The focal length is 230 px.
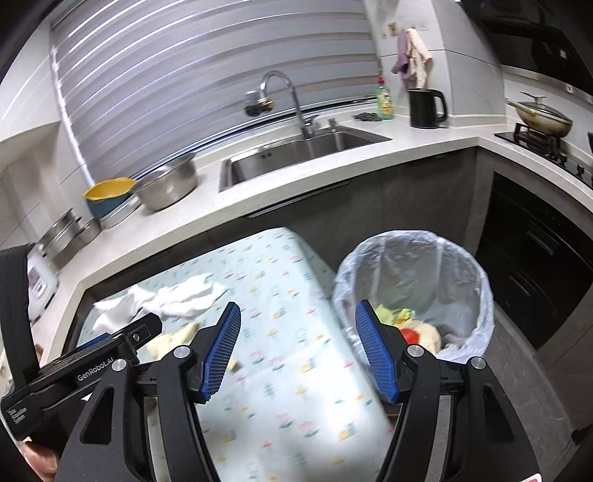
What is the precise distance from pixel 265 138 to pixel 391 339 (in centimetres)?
106.3

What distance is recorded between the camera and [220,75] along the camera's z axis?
78.2 centimetres

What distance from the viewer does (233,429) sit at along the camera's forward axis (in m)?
0.205

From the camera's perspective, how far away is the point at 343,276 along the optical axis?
346 millimetres

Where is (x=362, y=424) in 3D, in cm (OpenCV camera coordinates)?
(6.8, 18.4, 18.4)

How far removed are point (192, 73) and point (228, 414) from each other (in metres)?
1.191

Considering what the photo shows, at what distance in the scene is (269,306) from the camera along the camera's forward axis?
34.7cm

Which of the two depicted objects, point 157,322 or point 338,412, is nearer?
point 157,322

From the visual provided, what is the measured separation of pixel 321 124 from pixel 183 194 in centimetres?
71.2

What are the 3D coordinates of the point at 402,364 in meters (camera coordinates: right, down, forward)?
(0.038, 0.042, 0.071)

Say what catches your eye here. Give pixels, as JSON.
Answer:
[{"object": "clear bag", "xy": [414, 292]}, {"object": "pan", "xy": [545, 118]}]

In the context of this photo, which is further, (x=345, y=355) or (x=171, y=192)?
(x=171, y=192)

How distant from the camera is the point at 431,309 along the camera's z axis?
1.393 feet

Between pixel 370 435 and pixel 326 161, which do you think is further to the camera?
pixel 326 161

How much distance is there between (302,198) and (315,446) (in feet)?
1.711

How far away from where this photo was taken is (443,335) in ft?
1.164

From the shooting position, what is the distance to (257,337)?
0.307 meters

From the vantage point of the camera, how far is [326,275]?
59.3 centimetres
